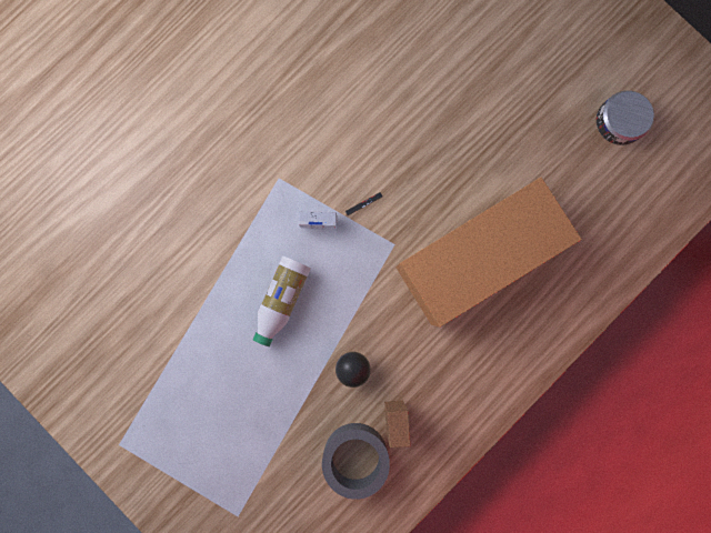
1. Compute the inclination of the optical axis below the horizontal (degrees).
Approx. 86°.
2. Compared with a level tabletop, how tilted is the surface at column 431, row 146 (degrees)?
Approx. 0°.
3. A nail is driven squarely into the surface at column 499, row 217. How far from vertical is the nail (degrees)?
Approx. 0°.
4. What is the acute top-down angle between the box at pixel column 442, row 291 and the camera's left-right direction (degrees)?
Approx. 31°.
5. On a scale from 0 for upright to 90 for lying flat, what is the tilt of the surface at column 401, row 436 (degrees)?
Approx. 90°.
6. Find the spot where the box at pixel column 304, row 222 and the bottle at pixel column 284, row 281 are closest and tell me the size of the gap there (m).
Approx. 0.056 metres.
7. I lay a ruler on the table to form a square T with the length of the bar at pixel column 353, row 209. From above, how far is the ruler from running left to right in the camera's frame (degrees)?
Approx. 61°.
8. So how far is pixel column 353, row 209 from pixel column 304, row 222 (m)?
Approx. 0.090 metres.
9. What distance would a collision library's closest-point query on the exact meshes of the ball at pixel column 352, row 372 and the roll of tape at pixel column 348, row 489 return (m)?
Approx. 0.062 metres.
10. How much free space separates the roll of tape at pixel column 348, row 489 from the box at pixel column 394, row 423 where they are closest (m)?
Approx. 0.009 metres.
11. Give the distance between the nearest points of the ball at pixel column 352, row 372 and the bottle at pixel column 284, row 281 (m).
Approx. 0.101 metres.
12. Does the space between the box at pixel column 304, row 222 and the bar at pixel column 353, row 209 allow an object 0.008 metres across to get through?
Yes.
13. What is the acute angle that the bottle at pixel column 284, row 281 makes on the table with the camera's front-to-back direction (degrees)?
Approx. 23°.
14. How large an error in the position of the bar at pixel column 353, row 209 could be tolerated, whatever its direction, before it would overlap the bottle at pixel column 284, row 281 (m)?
Approx. 0.109 metres.
